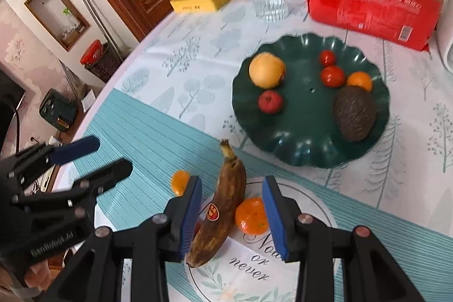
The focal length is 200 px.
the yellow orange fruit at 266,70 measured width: 5 centimeters
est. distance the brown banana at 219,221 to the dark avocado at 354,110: 20 centimeters
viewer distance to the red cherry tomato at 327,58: 28 centimeters
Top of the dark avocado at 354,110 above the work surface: 6 centimeters
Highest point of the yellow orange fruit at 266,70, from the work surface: 6 centimeters
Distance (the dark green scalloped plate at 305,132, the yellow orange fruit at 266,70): 10 centimeters
